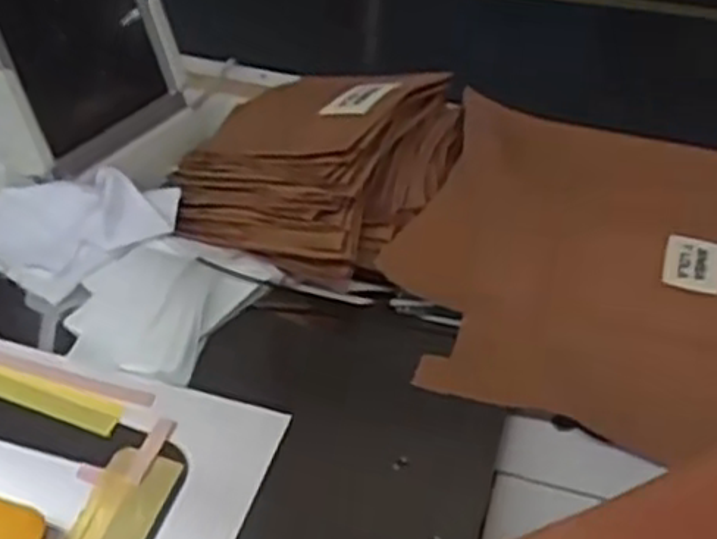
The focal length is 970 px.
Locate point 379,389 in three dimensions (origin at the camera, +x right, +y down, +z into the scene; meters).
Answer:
(0.015, 0.087, 0.696)

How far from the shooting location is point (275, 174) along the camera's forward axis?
0.672m

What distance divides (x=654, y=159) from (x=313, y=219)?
338 millimetres

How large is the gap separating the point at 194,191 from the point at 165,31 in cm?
15.1

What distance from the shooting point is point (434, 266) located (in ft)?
2.862

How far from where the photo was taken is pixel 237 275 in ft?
2.168

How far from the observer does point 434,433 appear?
706 millimetres

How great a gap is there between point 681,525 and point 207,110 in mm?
628

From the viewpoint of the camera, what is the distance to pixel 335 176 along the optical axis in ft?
2.186

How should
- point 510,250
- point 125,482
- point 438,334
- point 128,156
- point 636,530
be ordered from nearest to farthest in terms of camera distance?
point 636,530
point 125,482
point 438,334
point 128,156
point 510,250

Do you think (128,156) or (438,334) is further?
(128,156)

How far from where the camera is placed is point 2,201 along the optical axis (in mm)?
687

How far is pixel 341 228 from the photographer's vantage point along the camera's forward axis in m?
0.660

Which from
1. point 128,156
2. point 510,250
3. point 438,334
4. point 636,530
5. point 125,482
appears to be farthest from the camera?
point 510,250

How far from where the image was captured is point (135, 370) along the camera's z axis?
1.969 ft

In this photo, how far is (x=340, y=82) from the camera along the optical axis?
83.3 cm

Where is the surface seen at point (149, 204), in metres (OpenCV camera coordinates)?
(-0.144, -0.044, 0.659)

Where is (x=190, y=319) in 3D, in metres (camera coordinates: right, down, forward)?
(-0.113, 0.033, 0.644)

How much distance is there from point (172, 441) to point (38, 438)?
76 millimetres

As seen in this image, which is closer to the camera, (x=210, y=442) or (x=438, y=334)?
(x=210, y=442)

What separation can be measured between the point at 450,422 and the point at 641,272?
0.267 m

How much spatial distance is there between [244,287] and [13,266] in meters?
0.163

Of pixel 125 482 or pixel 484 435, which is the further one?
pixel 484 435
